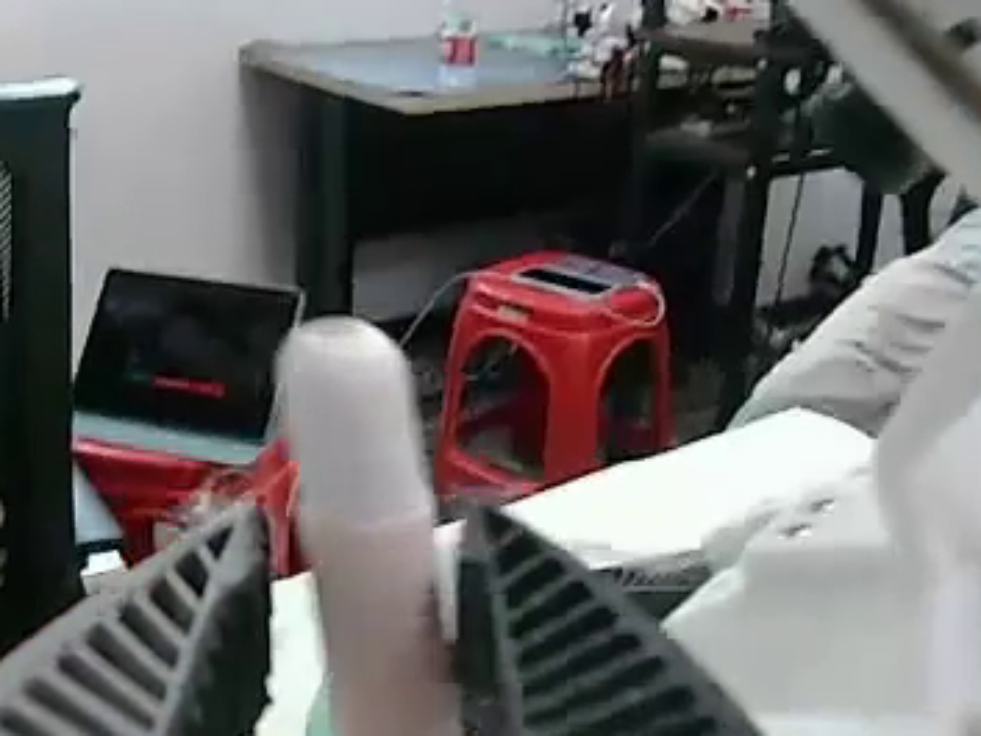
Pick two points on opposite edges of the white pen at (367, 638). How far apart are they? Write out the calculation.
Real size ≈ 1.3 cm
Endpoints: (323, 646), (441, 627)
Apparent size = √((441 − 323)² + (646 − 627)²) = 120 px
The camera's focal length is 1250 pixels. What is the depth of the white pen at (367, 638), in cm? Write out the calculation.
Distance = focal length × real size / apparent size = 1250 × 1.3 / 120 = 13.5 cm
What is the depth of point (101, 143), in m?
2.43
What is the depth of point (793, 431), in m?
0.77
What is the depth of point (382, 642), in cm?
12.9
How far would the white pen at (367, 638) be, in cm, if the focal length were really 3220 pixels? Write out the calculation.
Distance = focal length × real size / apparent size = 3220 × 1.3 / 120 = 34.9 cm
